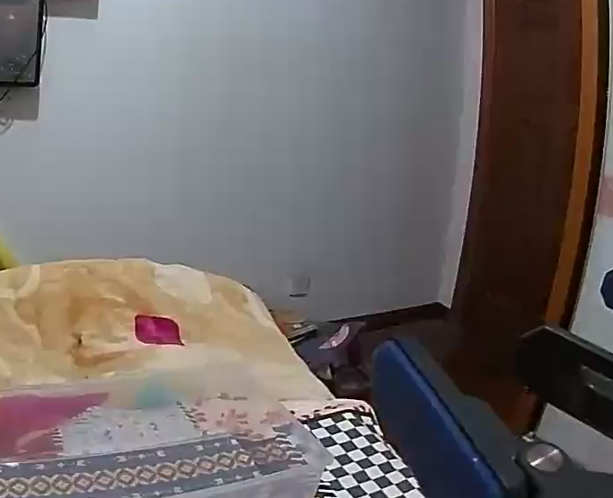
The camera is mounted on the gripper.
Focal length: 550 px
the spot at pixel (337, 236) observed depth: 227.6 centimeters
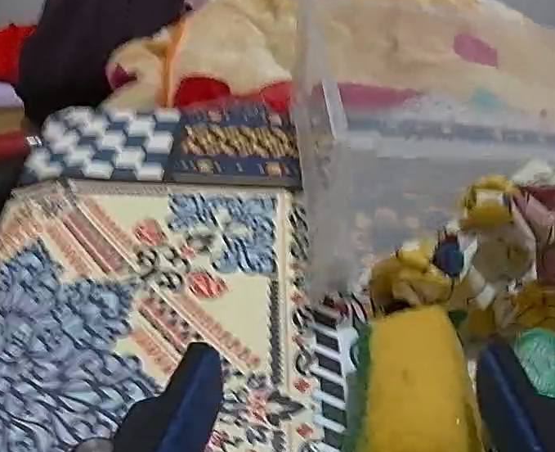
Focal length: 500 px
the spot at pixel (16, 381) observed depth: 16.5 centimeters
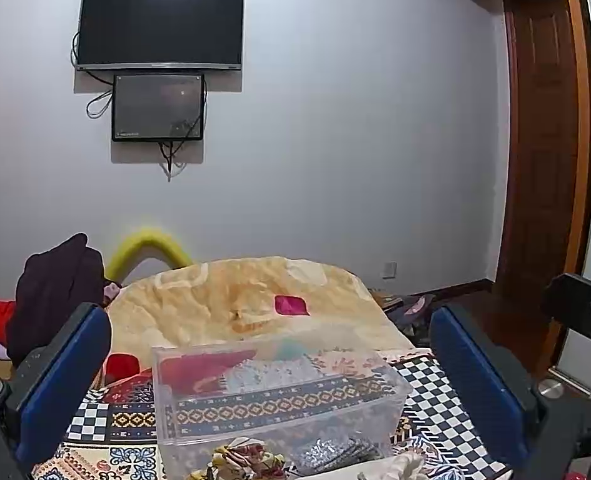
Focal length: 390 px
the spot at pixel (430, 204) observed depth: 216.4 centimeters
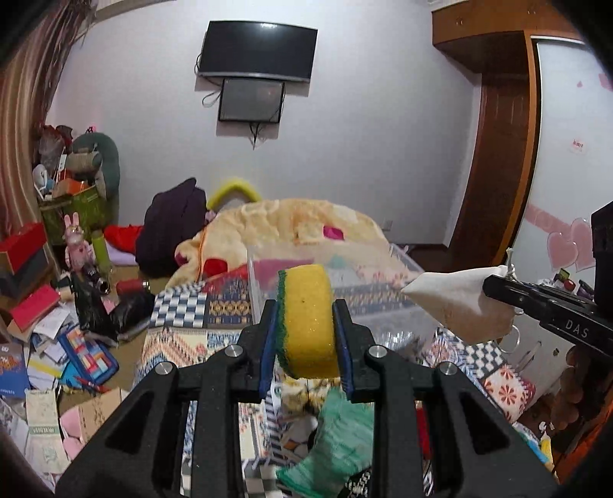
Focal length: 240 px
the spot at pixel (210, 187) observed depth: 149.9 centimeters
